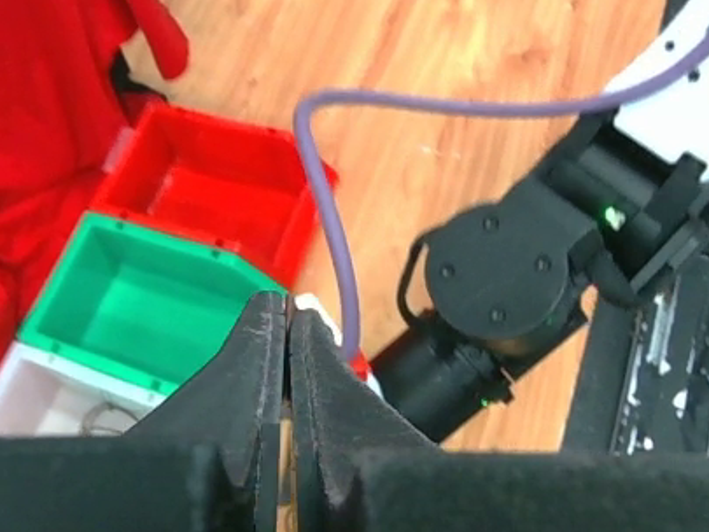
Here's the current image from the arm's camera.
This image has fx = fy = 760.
Q: How far would I have to move to get from the surface at (466, 387) to the surface at (552, 217) in a straight line? No need to be exact. Reply in plain English.
A: The estimated distance from the surface at (552, 217) to the surface at (466, 387) is 11 centimeters.
Q: I want to know how far the surface at (566, 149) is from the camera. No need to be exact. Reply in plain English.
A: In this image, the depth of the surface at (566, 149) is roughly 38 centimeters.
Q: Estimate how far from the lens the surface at (123, 294) is. No need to be exact. Reply in plain English.
A: From the viewpoint of this photo, the surface at (123, 294) is 67 centimeters away.
Q: Could you estimate how far the surface at (526, 88) is from the camera? No need to be exact. Reply in plain English.
A: Relative to the camera, the surface at (526, 88) sits at a depth of 74 centimeters.
Q: How far is the surface at (526, 88) located from the surface at (566, 149)? No need to be exact. Reply in plain English.
A: Straight-line distance, the surface at (526, 88) to the surface at (566, 149): 38 centimeters.
Q: Determine whether the surface at (552, 217) or the surface at (466, 387) is closer to the camera. Reply in plain English.
A: For the surface at (552, 217) versus the surface at (466, 387), closer to the camera is the surface at (552, 217).
Q: Roughly how far is the surface at (513, 132) from the surface at (328, 49) in the actual scene? No need to be exact. Reply in plain English.
A: distance from the surface at (513, 132) to the surface at (328, 49) is roughly 21 centimeters
Q: At what distance from the camera does the surface at (328, 49) appear? No need to be exact. Reply in plain English.
A: In camera coordinates, the surface at (328, 49) has a depth of 77 centimeters.
